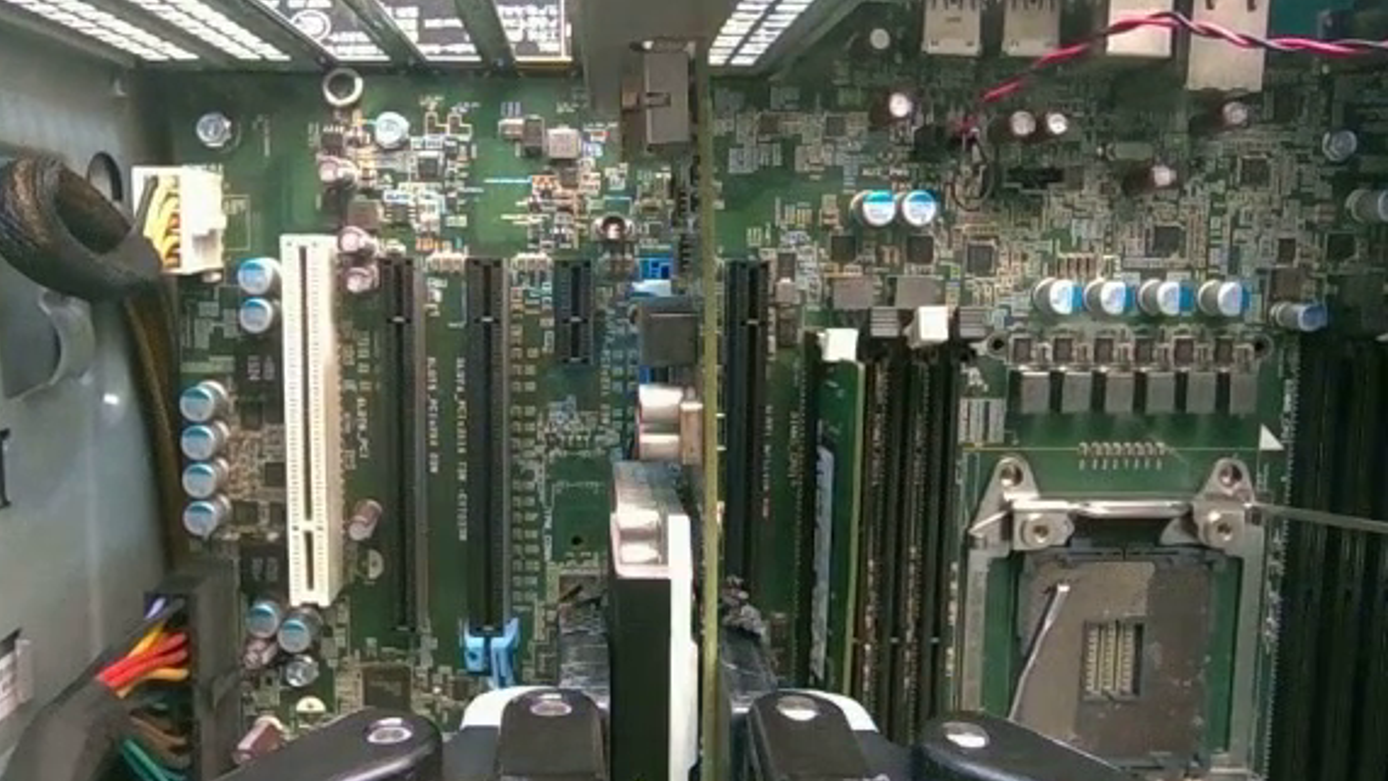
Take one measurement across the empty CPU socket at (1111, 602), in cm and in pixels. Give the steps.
Actual span: about 7.1 cm
Endpoints: (986, 597), (1258, 608)
Apparent span = sqrt((1258 - 986)^2 + (608 - 597)^2) = 272 px
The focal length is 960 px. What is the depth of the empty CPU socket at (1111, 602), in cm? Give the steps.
Distance from the camera = focal length * actual span / apparent span = 960 * 7.1 / 272 = 25.1 cm
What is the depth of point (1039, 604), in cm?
23.7
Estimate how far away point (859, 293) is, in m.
0.227
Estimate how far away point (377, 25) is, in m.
0.185
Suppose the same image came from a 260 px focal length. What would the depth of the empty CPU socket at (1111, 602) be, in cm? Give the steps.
Distance from the camera = focal length * actual span / apparent span = 260 * 7.1 / 272 = 6.8 cm
